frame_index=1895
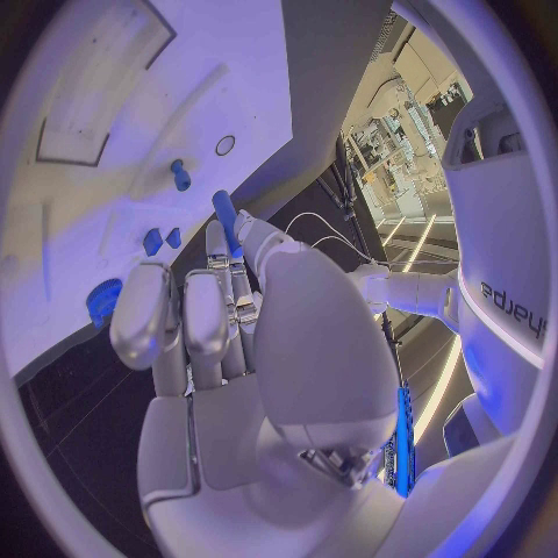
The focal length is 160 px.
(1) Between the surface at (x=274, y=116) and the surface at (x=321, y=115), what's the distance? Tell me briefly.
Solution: It comes to 11.0 cm.
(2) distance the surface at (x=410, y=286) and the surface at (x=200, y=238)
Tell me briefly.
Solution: Looks like 51.9 cm.
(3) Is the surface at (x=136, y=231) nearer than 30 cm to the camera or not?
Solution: yes
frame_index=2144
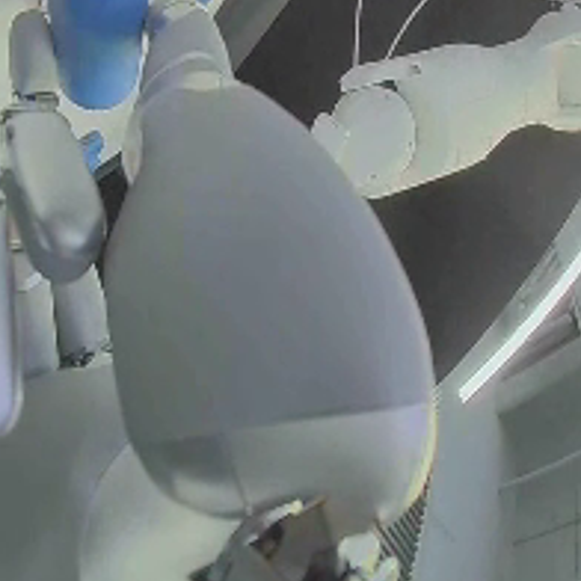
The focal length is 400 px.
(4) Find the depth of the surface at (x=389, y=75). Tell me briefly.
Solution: The depth is 39.9 cm.
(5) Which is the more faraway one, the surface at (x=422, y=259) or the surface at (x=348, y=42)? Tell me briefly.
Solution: My answer is the surface at (x=422, y=259).
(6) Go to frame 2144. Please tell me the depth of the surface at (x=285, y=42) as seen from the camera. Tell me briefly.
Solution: It's roughly 74.6 cm from the lens.
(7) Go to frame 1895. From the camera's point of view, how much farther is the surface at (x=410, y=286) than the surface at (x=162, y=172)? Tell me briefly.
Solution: 21.0 cm.
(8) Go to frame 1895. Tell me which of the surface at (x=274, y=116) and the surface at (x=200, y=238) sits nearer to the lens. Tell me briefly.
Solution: the surface at (x=274, y=116)
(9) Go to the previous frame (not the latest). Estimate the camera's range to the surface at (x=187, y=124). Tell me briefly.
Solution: Around 8.5 cm.
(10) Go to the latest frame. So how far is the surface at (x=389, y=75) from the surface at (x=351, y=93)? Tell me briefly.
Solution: It comes to 4.9 cm.
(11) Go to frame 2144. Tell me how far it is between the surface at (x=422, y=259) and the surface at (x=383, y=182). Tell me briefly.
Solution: They're about 78.7 cm apart.
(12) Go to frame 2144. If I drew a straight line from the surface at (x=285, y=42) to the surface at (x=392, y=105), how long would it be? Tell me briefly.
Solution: Looks like 45.7 cm.
